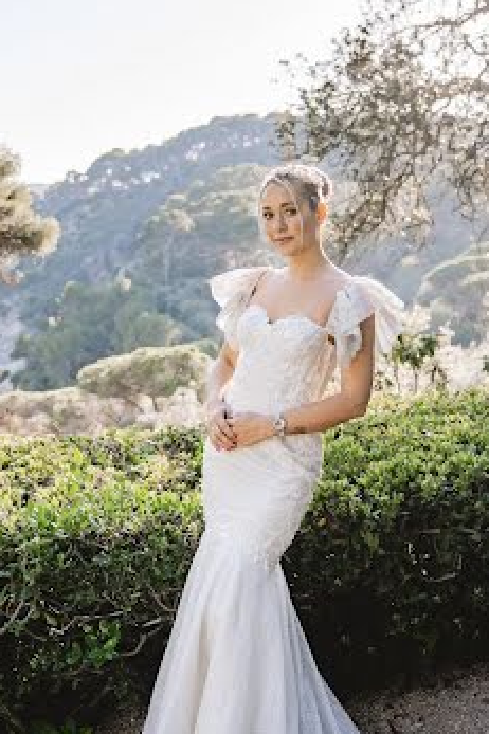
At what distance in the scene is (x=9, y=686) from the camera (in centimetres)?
341

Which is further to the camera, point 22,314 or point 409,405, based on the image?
point 22,314

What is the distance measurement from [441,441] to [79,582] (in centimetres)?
223

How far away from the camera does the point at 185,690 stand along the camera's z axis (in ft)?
9.59

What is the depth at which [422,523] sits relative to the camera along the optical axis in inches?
152

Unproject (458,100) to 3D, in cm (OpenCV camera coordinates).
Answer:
(229, -287, 852)

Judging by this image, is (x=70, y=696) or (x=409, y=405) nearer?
(x=70, y=696)

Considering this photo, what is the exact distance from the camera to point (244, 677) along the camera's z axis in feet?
9.26

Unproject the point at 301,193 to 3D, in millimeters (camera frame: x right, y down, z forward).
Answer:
(212, -649, 2952)

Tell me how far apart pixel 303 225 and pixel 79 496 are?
1.74 metres

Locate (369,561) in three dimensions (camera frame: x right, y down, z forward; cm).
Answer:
(57, 88, 370)

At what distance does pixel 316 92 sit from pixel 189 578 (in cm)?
671

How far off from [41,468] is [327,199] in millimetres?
2363

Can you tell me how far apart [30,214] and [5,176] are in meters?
1.61

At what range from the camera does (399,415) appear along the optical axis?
5.34 metres

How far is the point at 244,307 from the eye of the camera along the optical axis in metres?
3.32

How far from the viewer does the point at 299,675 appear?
3019 mm

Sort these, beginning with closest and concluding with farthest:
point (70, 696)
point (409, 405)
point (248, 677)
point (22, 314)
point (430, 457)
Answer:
point (248, 677)
point (70, 696)
point (430, 457)
point (409, 405)
point (22, 314)

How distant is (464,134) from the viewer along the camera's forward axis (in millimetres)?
8705

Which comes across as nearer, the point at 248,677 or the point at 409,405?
the point at 248,677

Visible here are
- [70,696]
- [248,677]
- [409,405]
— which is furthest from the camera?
[409,405]

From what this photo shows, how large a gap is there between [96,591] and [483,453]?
2.11 meters

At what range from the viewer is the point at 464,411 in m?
5.36
